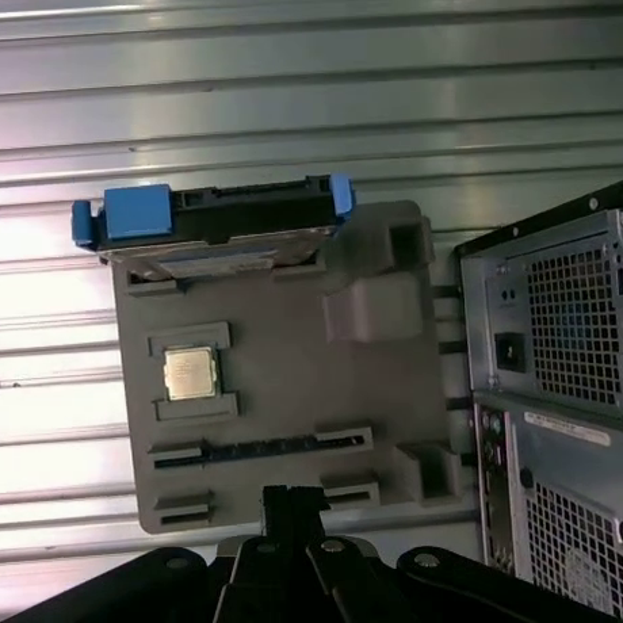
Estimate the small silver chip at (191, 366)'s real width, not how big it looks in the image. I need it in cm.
That'd be about 3.4 cm.

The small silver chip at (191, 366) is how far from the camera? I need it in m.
Roughly 0.354 m from the viewpoint.

